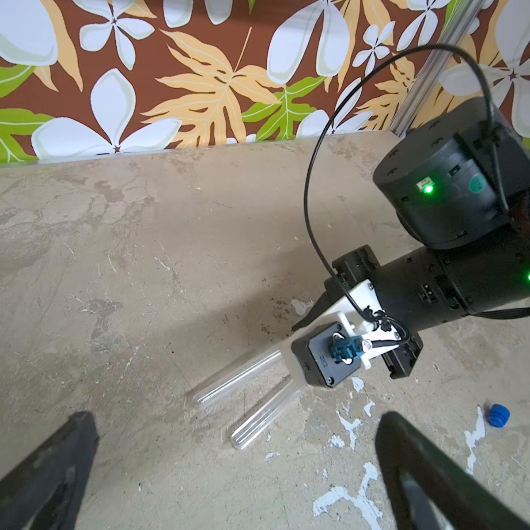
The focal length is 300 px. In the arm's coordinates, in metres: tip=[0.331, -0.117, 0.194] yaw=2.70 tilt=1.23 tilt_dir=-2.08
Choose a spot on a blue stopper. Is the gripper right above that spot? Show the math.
Blue stopper: pixel (499, 414)
Where the gripper would land: (189, 506)
Offset right in the picture ≈ 0.320 m
Offset up in the picture ≈ 0.078 m
Picture right, in the arm's axes = (cos(yaw), sin(yaw)) = (cos(2.70), sin(2.70)) = (-0.904, 0.427)
Picture up, in the arm's axes = (-sin(yaw), cos(yaw)) = (-0.427, -0.904)
Move = offset right × picture right + offset up × picture up = 0.320 × (-0.904, 0.427) + 0.078 × (-0.427, -0.904) = (-0.323, 0.066) m
Target = tip + move = (0.331, -0.117) + (-0.323, 0.066) = (0.008, -0.051) m
Distance to move = √((-0.323)² + 0.066²) = 0.330 m
Lined up (within 0.02 m)? 0.330 ≥ 0.02, so no
